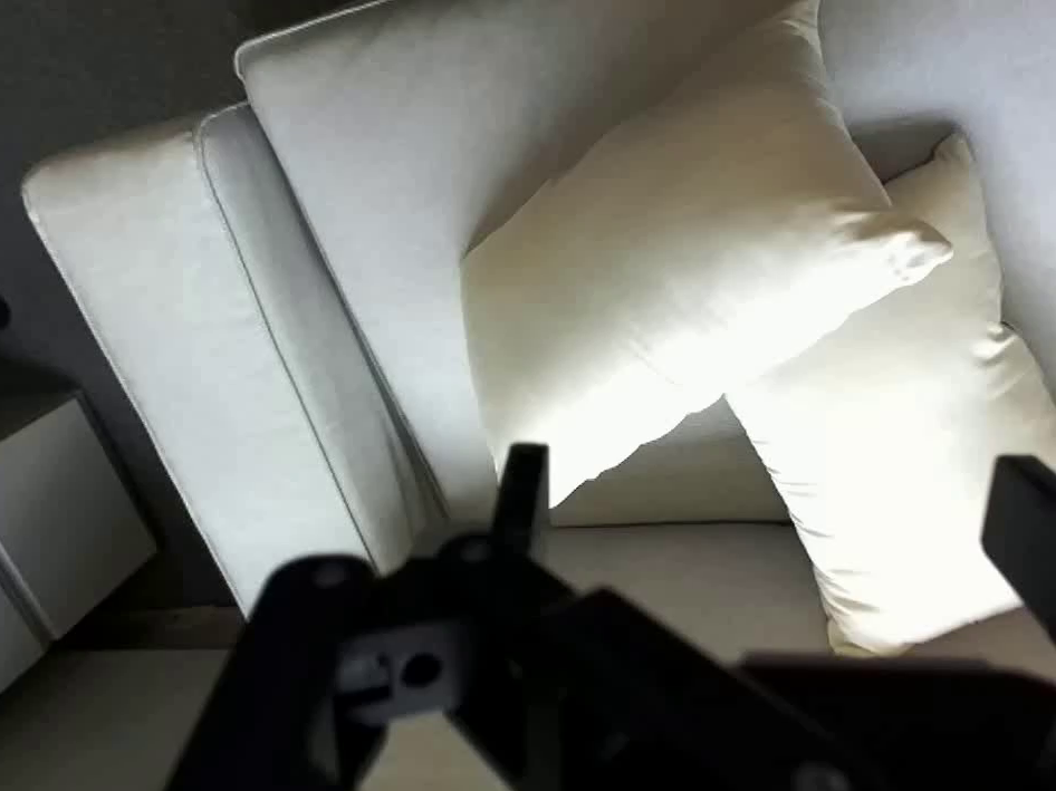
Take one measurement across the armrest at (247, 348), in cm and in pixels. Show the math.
Physical span: about 27.6 cm
Edges: (132, 402), (342, 305)
Apparent span = sqrt((342 - 132)^2 + (402 - 305)^2) = 231 px
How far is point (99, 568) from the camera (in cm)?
188.4
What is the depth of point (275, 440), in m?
0.934
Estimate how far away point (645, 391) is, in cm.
62.3
